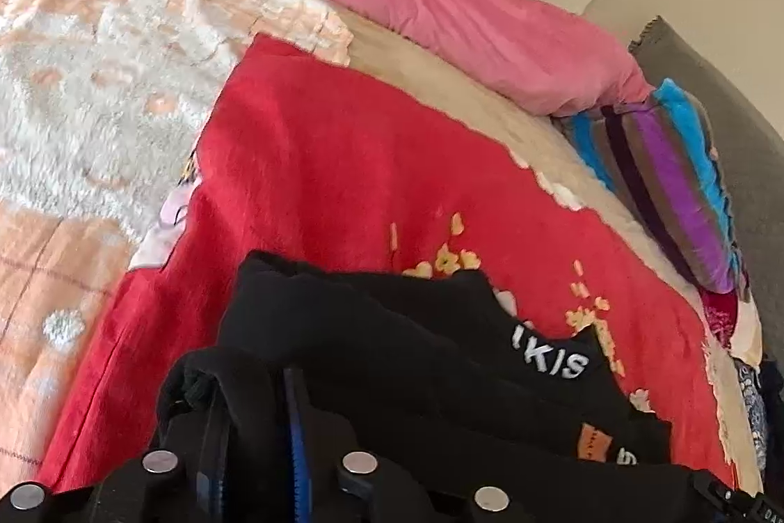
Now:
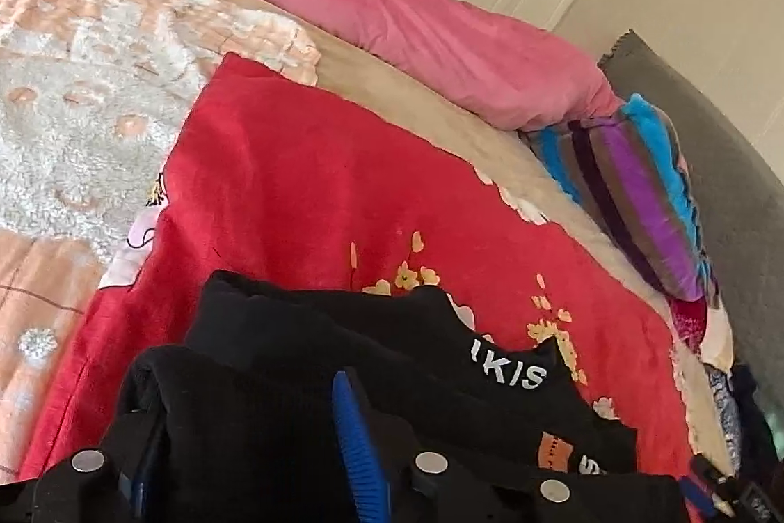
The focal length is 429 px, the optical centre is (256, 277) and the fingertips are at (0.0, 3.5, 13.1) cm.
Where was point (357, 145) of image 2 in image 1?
[394, 125]
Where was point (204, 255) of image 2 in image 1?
[241, 233]
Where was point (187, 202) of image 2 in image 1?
[222, 179]
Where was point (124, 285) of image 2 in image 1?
[155, 265]
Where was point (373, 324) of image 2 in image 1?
[414, 308]
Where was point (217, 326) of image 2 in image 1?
[255, 308]
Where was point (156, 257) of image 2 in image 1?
[190, 236]
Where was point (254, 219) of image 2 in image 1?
[291, 197]
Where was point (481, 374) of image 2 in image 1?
[522, 362]
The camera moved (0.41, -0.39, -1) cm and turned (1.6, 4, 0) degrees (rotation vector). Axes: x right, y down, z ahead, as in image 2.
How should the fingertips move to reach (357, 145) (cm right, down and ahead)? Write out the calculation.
Same point in image 1: (394, 125)
Lens distortion: too large to triangulate
Depth by eye ≈ 33.7 cm
Right of the camera ≈ 8.4 cm
Down from the camera ≈ -10.9 cm
From the fingertips = (right, down, depth) - fingertips = (8.4, -10.9, 33.7) - (0.0, 3.5, 13.1) = (8.4, -14.4, 20.6) cm
Between the fingers? no
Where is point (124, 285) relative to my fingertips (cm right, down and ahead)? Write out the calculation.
Same point in image 1: (155, 265)
Lens distortion: small
Corrected for the turn = (155, 265) rotated by (-1.6, -4, 0) degrees = (123, 277)
Disparity in y = 277 - 285 = -8 px, too small to triangulate
Depth by eye ≈ 19.7 cm
Right of the camera ≈ -6.3 cm
Down from the camera ≈ 0.4 cm
From the fingertips = (right, down, depth) - fingertips = (-6.3, 0.4, 19.7) - (0.0, 3.5, 13.1) = (-6.3, -3.1, 6.6) cm
Between the fingers? no
